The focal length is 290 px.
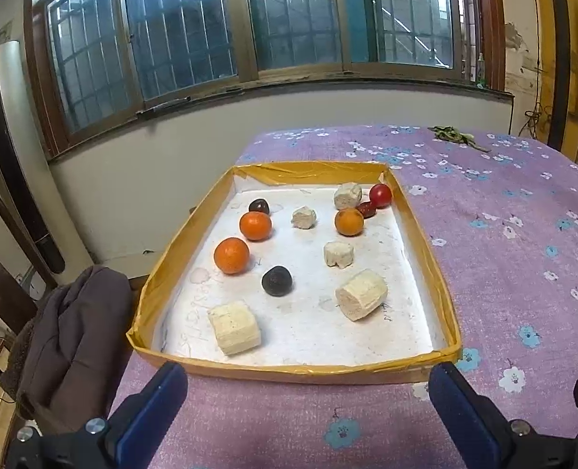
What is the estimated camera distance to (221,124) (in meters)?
1.34

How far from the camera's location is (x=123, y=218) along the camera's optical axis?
1.62 metres

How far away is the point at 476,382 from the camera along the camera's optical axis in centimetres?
15.2

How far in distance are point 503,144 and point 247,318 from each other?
2.636 feet

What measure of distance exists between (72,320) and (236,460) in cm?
61.1

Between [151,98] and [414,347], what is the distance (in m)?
1.72

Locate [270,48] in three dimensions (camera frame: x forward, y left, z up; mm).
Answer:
(1286, 109, 962)

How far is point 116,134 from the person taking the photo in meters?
1.34

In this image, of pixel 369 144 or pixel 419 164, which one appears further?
pixel 369 144

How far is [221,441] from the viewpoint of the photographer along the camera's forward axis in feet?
0.49

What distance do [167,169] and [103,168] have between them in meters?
0.43

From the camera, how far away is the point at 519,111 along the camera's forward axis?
1155 millimetres

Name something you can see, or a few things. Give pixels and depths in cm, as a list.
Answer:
- shallow yellow-rimmed tray (426, 255): 22.5 cm
- red tomato (381, 194): 35.1 cm

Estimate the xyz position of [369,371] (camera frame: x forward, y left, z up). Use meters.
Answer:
(0.143, -0.044, -0.074)

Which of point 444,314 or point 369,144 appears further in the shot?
point 369,144

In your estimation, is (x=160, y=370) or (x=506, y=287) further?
(x=506, y=287)

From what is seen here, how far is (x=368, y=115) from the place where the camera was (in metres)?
1.29

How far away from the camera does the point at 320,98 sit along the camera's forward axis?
1267 mm
